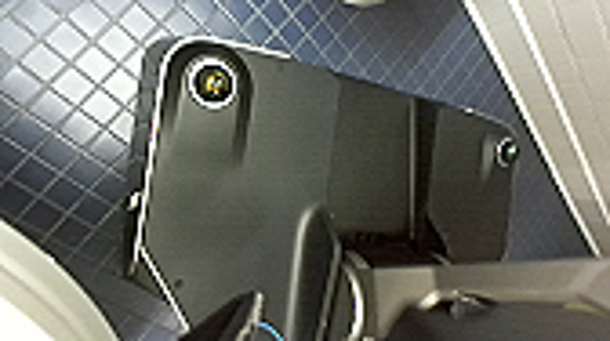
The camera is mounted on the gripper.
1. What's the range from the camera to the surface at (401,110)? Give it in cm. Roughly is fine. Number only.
56
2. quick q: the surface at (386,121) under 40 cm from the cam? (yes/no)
No.
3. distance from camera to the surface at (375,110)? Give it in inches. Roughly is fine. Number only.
21
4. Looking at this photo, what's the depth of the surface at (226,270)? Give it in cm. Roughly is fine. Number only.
39
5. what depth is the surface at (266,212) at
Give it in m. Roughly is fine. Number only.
0.41
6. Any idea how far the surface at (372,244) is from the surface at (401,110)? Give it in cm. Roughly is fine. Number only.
24
